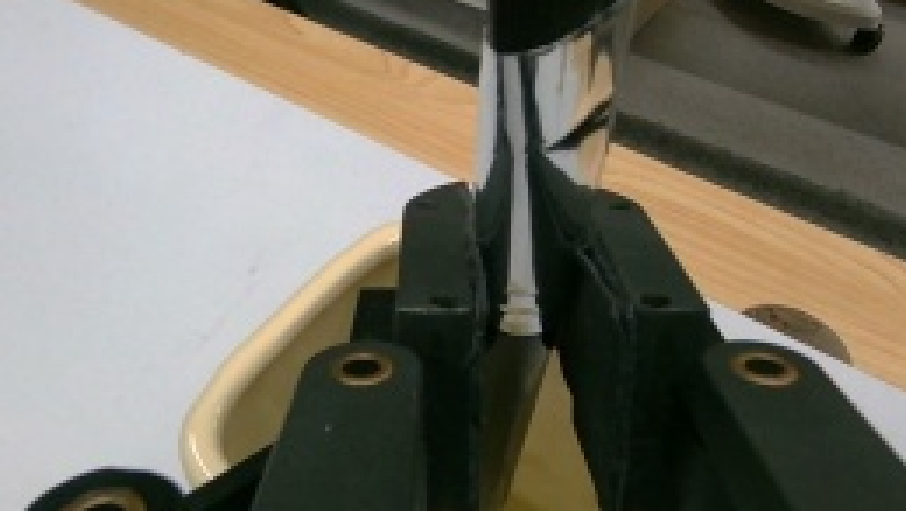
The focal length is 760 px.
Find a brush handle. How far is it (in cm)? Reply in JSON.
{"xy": [547, 89], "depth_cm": 8.3}
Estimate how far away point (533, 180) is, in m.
0.087
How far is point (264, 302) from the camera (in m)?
0.298
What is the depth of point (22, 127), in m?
0.376
